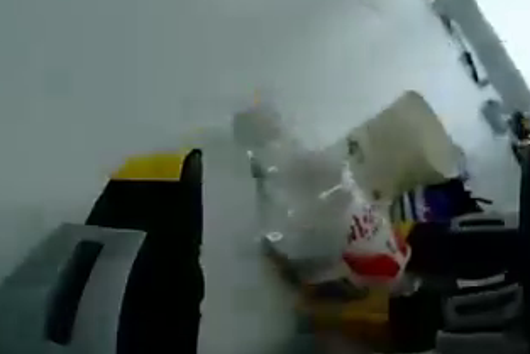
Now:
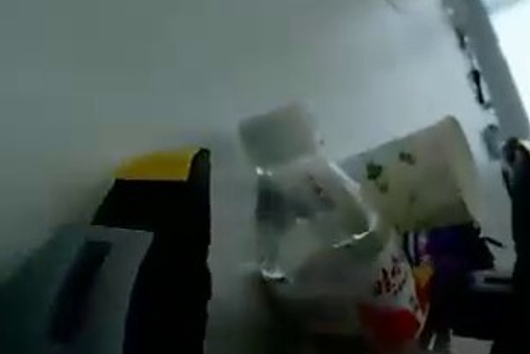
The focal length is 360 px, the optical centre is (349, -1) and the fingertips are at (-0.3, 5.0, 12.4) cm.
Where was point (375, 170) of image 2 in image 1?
[352, 145]
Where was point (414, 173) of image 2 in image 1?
[388, 144]
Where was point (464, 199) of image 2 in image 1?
[436, 160]
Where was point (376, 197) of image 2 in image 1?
[355, 167]
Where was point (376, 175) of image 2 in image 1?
[354, 149]
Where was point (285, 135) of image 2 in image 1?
[258, 126]
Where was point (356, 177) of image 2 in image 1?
[340, 153]
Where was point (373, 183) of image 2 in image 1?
[353, 156]
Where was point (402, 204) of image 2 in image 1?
[379, 170]
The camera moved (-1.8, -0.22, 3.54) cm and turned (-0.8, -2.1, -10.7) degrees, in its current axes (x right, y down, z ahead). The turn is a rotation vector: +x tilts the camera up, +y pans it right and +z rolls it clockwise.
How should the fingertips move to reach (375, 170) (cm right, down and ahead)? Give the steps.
In image 1: (352, 145)
Lens distortion: too large to triangulate
Depth by eye ≈ 17.6 cm
Right of the camera ≈ 1.3 cm
Down from the camera ≈ 9.1 cm
Offset = (right, down, depth) − fingertips = (1.3, 9.1, 17.6) − (-0.3, 5.0, 12.4) = (1.6, 4.1, 5.2) cm
Between the fingers? no
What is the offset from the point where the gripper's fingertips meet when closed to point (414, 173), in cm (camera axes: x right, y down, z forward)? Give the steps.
In image 1: (388, 144)
Lens distortion: too large to triangulate
Depth by eye ≈ 16.2 cm
Right of the camera ≈ 3.2 cm
Down from the camera ≈ 8.6 cm
Offset = (right, down, depth) − fingertips = (3.2, 8.6, 16.2) − (-0.3, 5.0, 12.4) = (3.5, 3.6, 3.8) cm
Between the fingers? no
